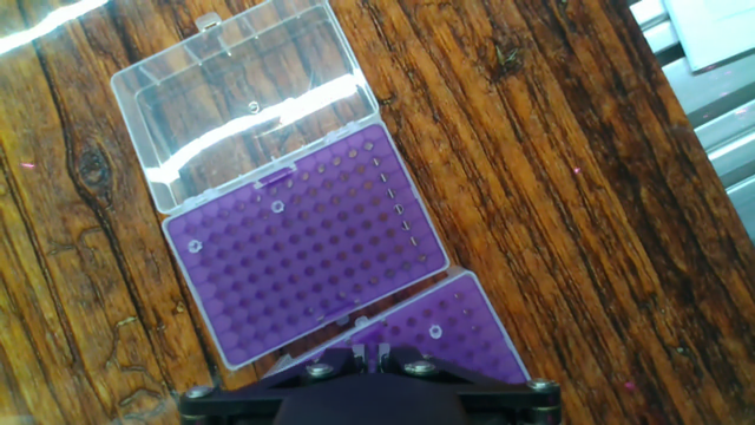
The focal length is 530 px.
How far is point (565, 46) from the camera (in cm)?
30.9
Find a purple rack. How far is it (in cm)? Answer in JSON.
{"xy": [310, 242], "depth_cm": 26.5}
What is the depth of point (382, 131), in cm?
26.6
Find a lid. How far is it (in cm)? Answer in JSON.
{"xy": [237, 98], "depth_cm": 31.1}
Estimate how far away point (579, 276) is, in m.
0.306
